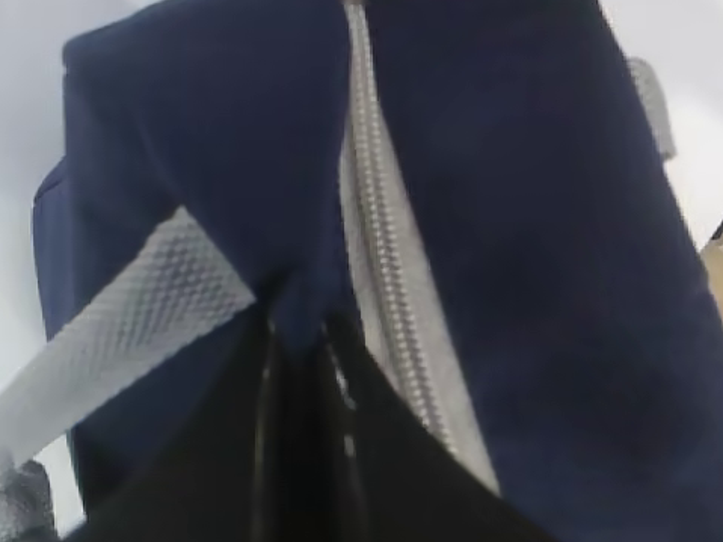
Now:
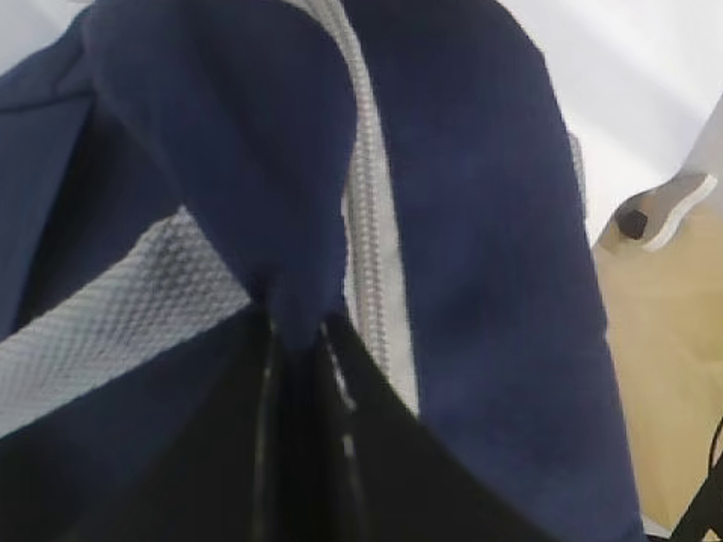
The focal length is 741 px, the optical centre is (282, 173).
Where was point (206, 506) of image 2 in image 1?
on the gripper
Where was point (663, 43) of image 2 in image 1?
out of view
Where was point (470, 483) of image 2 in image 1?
on the gripper
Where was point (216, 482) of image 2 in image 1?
on the gripper
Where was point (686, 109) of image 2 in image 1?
out of view
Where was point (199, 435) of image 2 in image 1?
on the gripper
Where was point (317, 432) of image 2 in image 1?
on the gripper
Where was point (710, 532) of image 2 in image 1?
out of view
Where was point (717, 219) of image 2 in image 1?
out of view
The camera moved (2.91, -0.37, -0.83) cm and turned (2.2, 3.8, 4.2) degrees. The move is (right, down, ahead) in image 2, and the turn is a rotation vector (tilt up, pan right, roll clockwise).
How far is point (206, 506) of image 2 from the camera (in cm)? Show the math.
Same point in image 1: it moves with the camera, so can't triangulate
Depth by eye ~ 6.8 cm
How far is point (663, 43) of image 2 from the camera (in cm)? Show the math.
Same point in image 1: out of view, so can't triangulate
Depth by eye ~ 48.4 cm
